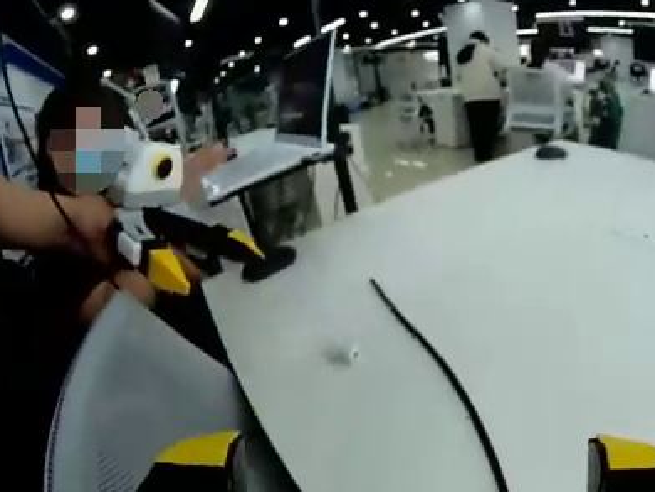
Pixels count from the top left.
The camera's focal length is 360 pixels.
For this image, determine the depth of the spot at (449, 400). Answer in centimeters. 28.1 cm.
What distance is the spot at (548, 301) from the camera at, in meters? 0.356 m.
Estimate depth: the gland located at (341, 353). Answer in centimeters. 37.7 cm.
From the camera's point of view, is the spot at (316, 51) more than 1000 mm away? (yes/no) No.
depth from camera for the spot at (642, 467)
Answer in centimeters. 5.2 cm.
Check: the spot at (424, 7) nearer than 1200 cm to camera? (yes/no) Yes.
